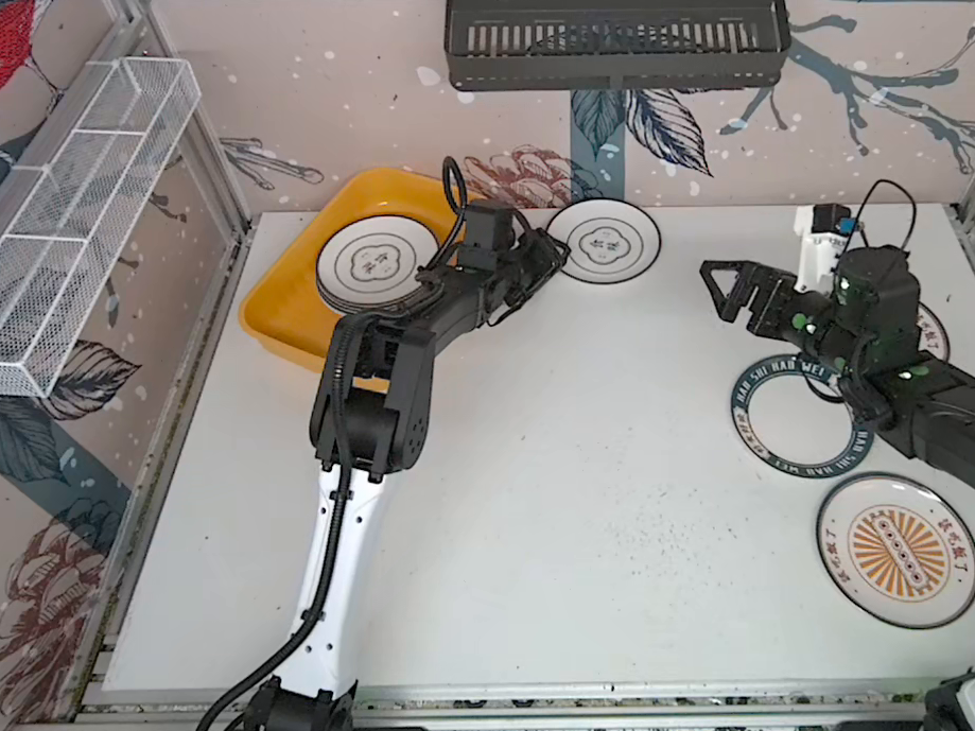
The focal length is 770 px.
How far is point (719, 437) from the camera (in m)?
0.979
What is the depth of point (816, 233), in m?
0.764
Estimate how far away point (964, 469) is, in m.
0.579
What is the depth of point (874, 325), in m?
0.656
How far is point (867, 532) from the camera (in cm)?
89.2
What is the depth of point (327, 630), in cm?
66.0
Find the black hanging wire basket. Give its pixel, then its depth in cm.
(550, 34), 107.1 cm
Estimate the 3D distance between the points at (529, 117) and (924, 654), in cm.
83.8
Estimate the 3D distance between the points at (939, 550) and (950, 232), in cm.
53.6
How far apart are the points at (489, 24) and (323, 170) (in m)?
0.406
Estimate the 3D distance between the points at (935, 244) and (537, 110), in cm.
65.0
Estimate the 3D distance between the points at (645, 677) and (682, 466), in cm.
24.5
